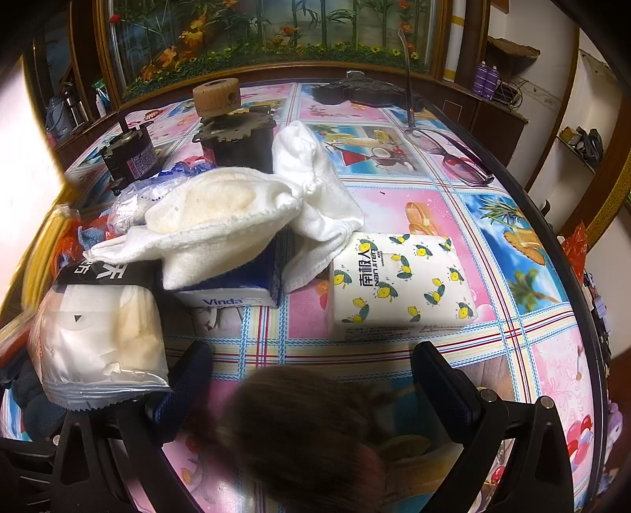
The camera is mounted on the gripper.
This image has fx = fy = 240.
<question>Any idea how far the point at (265, 97) is from the point at (330, 223), in cm? Answer in a sentence.</question>
<answer>Taking depth into account, the point at (265, 97) and the point at (330, 223) are 40.9 centimeters apart.</answer>
<question>Estimate the distance between the camera and the point at (187, 207). [cm] Answer in a sentence.</question>
<answer>The z-distance from the camera to the point at (187, 207) is 7.7 centimeters.</answer>
<question>Please tell me the depth of the point at (436, 448) as seen from the camera. [cm] Answer in a sentence.</question>
<answer>The point at (436, 448) sits 8.3 centimeters from the camera.</answer>
<question>Which one is more distant from the lens: the point at (330, 223) or the point at (177, 149)? Answer in a sentence.</question>
<answer>Looking at the point at (330, 223) and the point at (177, 149), the one further back is the point at (177, 149).</answer>
<question>Now find how far the point at (177, 149) is from the point at (436, 448). [cm] Answer in a sentence.</question>
<answer>The actual distance between the point at (436, 448) and the point at (177, 149) is close to 38.0 centimeters.</answer>
<question>Report the depth value at the point at (392, 363). [cm] Answer in a sentence.</question>
<answer>The distance between the lens and the point at (392, 363) is 11.1 centimeters.</answer>
<question>Which is closer: the point at (265, 97), the point at (174, 200)? Answer in a sentence.</question>
<answer>Of the point at (265, 97) and the point at (174, 200), the shallower in depth is the point at (174, 200).</answer>
